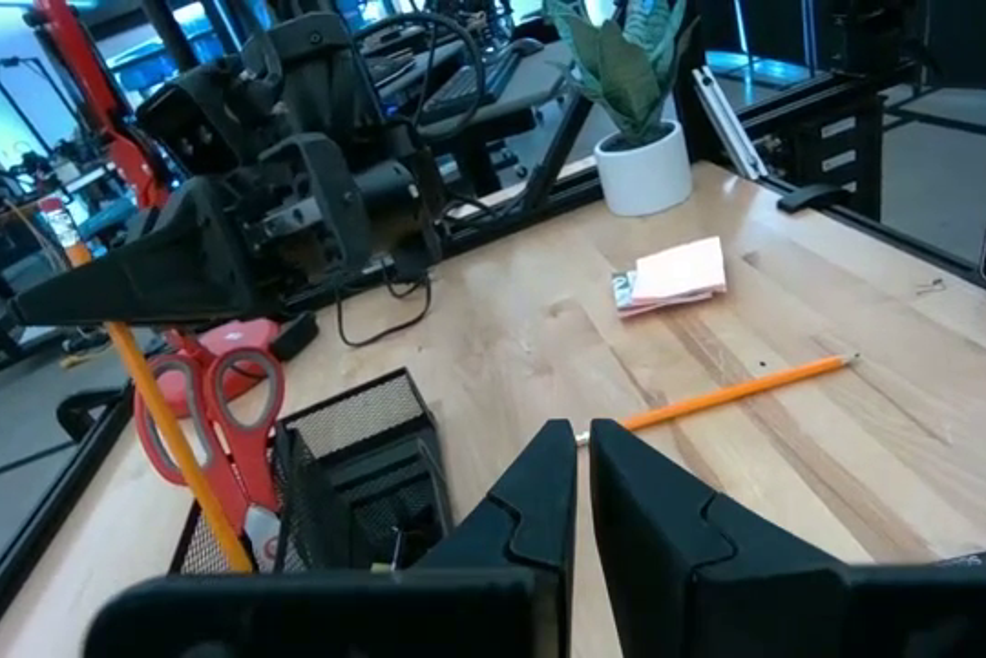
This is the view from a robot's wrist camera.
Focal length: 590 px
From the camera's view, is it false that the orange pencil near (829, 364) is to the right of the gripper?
no

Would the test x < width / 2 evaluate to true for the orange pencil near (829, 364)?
no

